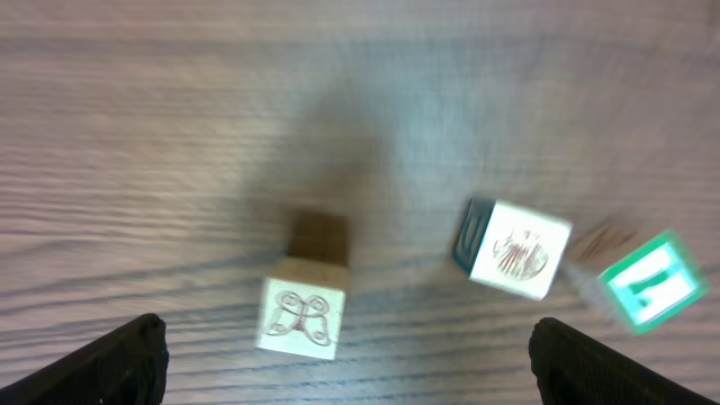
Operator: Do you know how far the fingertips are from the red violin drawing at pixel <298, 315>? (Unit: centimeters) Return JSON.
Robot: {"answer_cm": 5.2}
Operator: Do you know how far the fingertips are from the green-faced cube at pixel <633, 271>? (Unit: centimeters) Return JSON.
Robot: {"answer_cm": 11.3}
